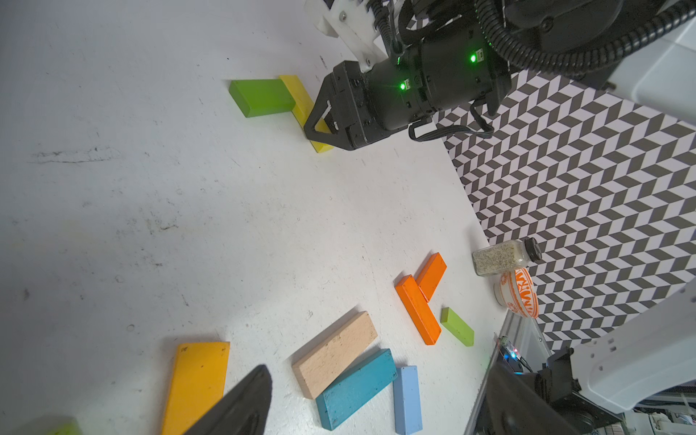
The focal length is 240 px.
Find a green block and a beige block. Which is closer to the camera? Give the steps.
Green block: pixel (262, 97), depth ≈ 25.5 cm
Beige block: pixel (317, 369), depth ≈ 21.2 cm
Comparison: 21.2 < 25.5
Closer to the camera: beige block
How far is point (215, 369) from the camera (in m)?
0.162
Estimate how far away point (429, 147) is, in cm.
53.7
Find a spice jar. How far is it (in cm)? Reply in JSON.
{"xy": [508, 256], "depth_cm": 45.8}
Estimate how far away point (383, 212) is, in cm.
35.9
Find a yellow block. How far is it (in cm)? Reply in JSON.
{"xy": [197, 388], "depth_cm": 15.4}
